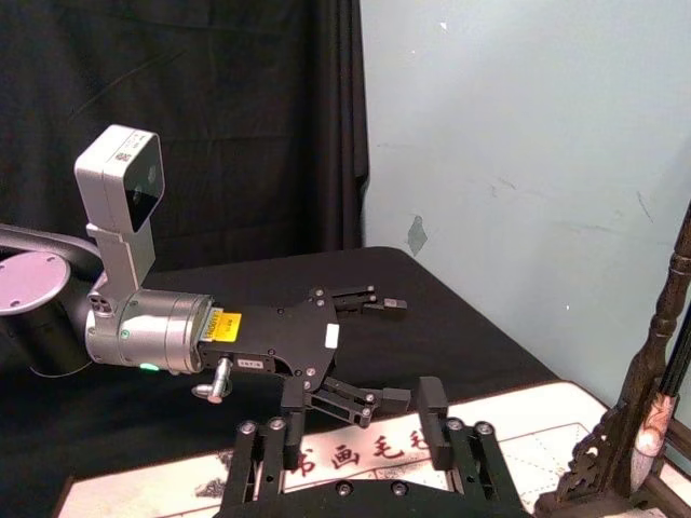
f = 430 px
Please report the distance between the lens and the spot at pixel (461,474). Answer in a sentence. The estimated depth of the spot at pixel (461,474) from the camera is 12.1 cm.
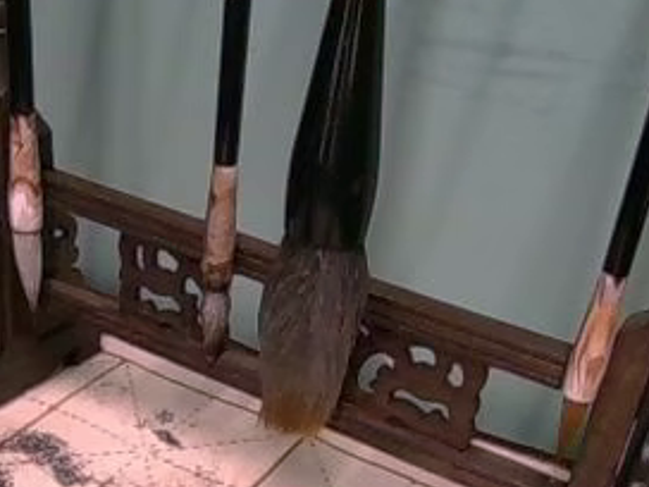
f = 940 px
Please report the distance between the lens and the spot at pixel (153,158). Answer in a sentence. The estimated depth of the spot at pixel (153,158) from the camera is 45.3 cm.
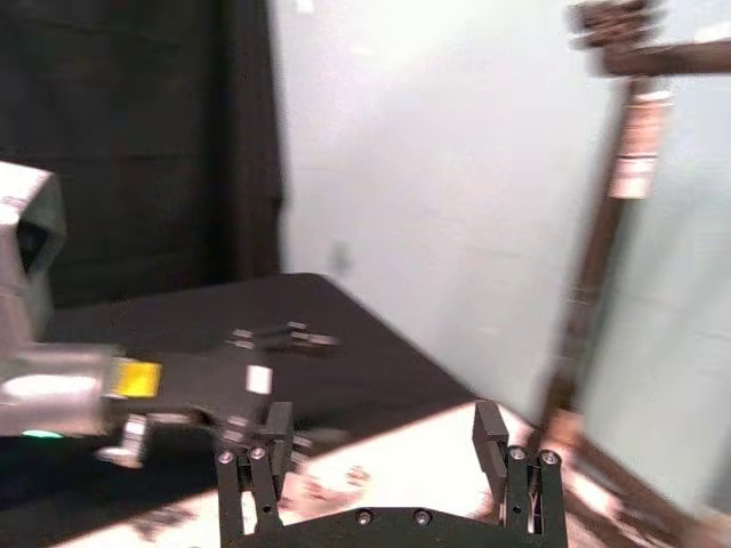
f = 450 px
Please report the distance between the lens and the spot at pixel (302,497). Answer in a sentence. The estimated depth of the spot at pixel (302,497) from the camera is 37.2 cm.
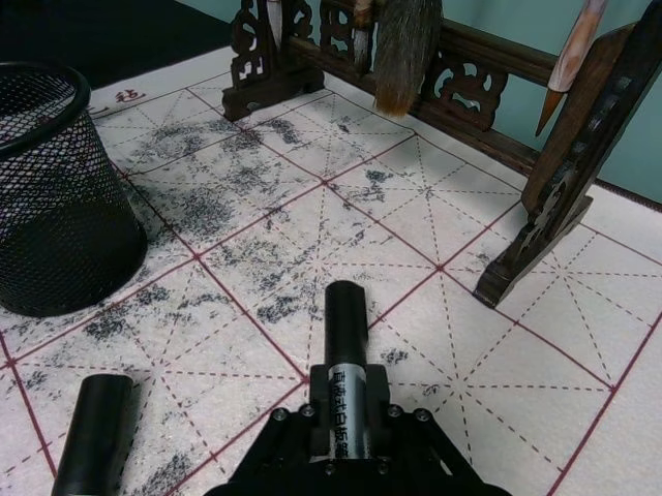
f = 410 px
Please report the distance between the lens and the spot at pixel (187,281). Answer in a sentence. The estimated depth of the spot at pixel (187,281) from the camera is 22.7 cm.
